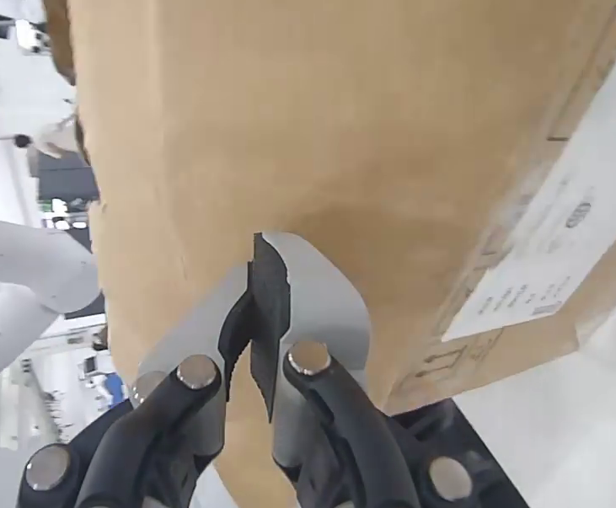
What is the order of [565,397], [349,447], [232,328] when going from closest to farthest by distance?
[349,447] → [232,328] → [565,397]

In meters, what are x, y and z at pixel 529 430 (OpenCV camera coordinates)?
(0.154, 0.124, 0.292)

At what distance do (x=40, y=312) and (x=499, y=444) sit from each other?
1.866ft

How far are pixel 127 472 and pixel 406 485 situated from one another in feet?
0.15

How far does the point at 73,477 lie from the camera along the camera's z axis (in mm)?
62

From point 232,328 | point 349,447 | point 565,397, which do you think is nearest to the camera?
point 349,447

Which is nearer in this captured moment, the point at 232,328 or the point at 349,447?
the point at 349,447

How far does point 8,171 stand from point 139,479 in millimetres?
7110

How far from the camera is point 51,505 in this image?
58 millimetres

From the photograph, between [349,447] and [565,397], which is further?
[565,397]

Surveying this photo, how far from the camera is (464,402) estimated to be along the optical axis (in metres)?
0.34

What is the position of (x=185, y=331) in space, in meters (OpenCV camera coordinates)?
(-0.031, 0.019, 0.096)

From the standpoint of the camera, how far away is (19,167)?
18.024ft

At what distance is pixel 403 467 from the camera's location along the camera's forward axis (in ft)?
0.22

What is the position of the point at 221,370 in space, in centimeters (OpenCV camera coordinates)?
(-2.0, 2.6, 8.7)

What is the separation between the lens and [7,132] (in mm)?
5340

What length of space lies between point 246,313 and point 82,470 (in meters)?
0.05

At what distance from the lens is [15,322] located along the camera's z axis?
50.2 cm

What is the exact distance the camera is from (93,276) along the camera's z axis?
55.3cm

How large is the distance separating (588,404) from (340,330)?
0.789 ft

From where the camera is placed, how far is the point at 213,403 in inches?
3.14

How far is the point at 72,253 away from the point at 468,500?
585 mm
